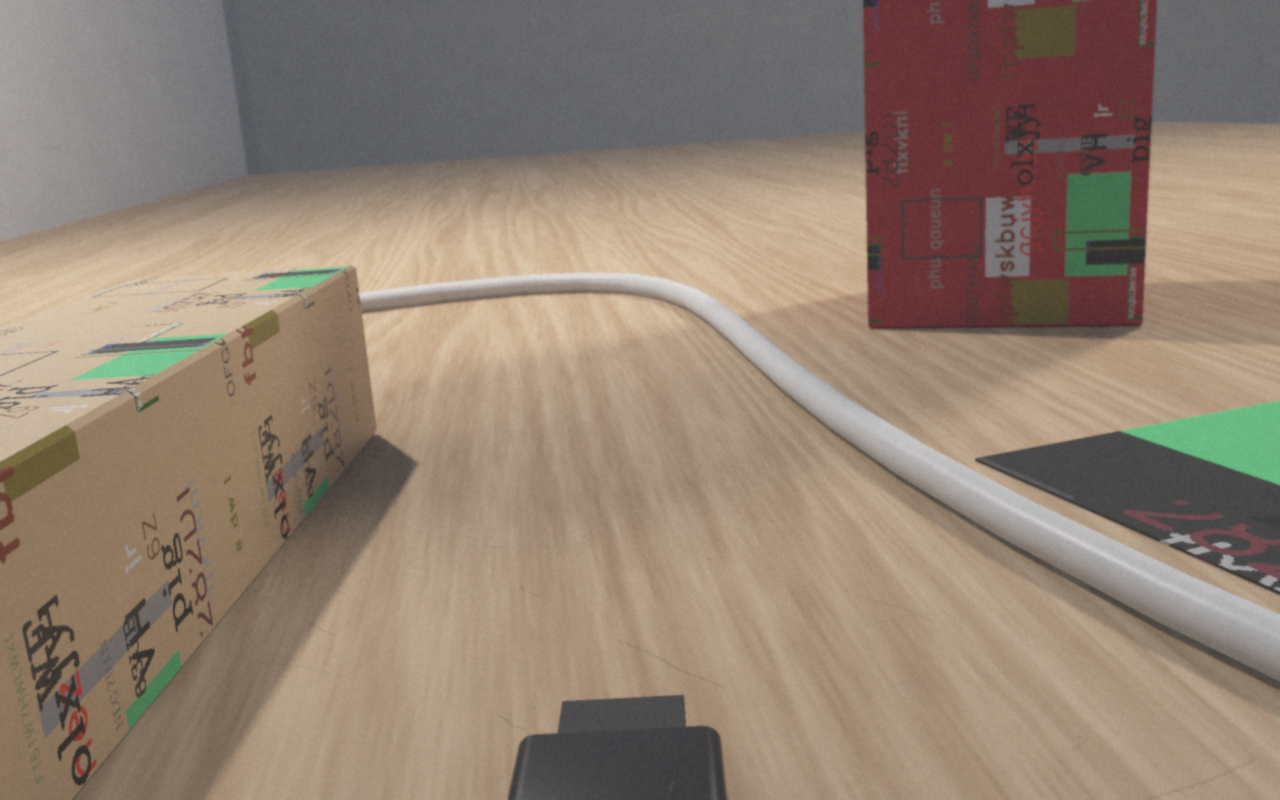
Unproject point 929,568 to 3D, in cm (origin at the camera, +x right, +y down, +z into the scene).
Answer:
(4.0, 2.4, 16.2)

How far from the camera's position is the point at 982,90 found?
0.296 m

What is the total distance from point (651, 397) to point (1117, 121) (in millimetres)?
138

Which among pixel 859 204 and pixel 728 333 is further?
pixel 859 204

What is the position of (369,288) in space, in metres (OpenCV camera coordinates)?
(-0.107, -0.044, 0.459)

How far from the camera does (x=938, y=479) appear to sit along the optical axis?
0.183 metres

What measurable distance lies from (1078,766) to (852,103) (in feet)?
8.773

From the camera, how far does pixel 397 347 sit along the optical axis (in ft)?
1.114

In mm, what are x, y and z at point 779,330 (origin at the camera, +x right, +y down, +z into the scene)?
(39, -20, 327)

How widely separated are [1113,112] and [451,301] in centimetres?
22.7

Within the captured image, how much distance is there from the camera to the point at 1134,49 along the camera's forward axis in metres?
0.285

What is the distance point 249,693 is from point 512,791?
0.054 meters

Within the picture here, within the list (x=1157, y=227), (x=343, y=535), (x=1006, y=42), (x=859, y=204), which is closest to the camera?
(x=343, y=535)

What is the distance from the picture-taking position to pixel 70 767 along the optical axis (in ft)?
0.388

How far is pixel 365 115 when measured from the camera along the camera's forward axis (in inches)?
107.70

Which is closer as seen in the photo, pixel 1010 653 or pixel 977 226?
pixel 1010 653

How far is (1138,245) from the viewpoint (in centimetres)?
29.6

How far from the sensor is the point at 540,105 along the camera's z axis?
106.37 inches

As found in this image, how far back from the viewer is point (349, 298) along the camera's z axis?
0.234 metres

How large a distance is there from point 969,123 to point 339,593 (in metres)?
0.209

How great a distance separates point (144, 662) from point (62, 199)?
873mm

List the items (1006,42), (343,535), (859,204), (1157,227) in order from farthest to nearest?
1. (859,204)
2. (1157,227)
3. (1006,42)
4. (343,535)

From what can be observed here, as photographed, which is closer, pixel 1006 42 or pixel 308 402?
pixel 308 402
